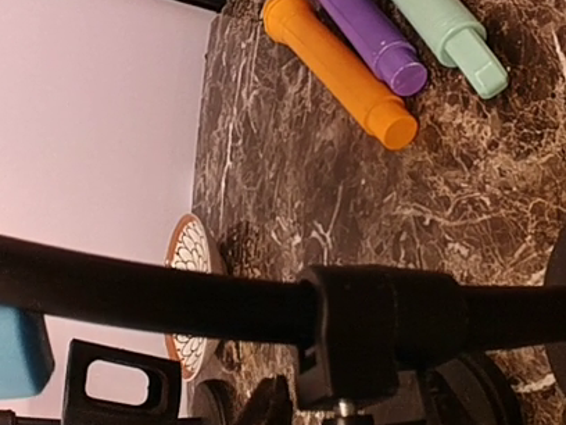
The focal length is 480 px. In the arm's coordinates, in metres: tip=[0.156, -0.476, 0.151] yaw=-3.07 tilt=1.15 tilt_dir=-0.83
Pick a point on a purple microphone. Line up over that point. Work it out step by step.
Purple microphone: pixel (387, 53)
Spot straight below the gripper: (351, 394)
Gap right in the picture ≈ -0.105 m (measured in the arm's xy plane; from this camera angle, the point appears right of the landing spot)
Gap up in the picture ≈ 0.177 m
Picture right, in the arm's axes = (cos(yaw), sin(yaw)) = (cos(-3.07), sin(-3.07)) = (-0.997, -0.072)
Picture up, in the arm's axes = (-sin(yaw), cos(yaw)) = (0.072, -0.997)
Move = gap right × picture right + gap up × picture up = -0.105 × (-0.997, -0.072) + 0.177 × (0.072, -0.997) = (0.117, -0.169) m
Goal = tip + move = (0.156, -0.476) + (0.117, -0.169) = (0.273, -0.645) m
Distance to move = √(0.117² + (-0.169)²) = 0.206 m
Lined up to begin with (within 0.02 m)? 0.206 ≥ 0.02, so no
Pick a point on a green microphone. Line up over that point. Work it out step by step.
Green microphone: pixel (452, 32)
Spot straight below the gripper: (351, 394)
Gap right in the picture ≈ -0.050 m (measured in the arm's xy plane; from this camera angle, the point appears right of the landing spot)
Gap up in the picture ≈ 0.161 m
Picture right, in the arm's axes = (cos(yaw), sin(yaw)) = (cos(-3.07), sin(-3.07)) = (-0.997, -0.072)
Picture up, in the arm's axes = (-sin(yaw), cos(yaw)) = (0.072, -0.997)
Move = gap right × picture right + gap up × picture up = -0.050 × (-0.997, -0.072) + 0.161 × (0.072, -0.997) = (0.061, -0.157) m
Goal = tip + move = (0.156, -0.476) + (0.061, -0.157) = (0.217, -0.633) m
Distance to move = √(0.061² + (-0.157)²) = 0.168 m
Lined up to begin with (within 0.02 m)? 0.168 ≥ 0.02, so no
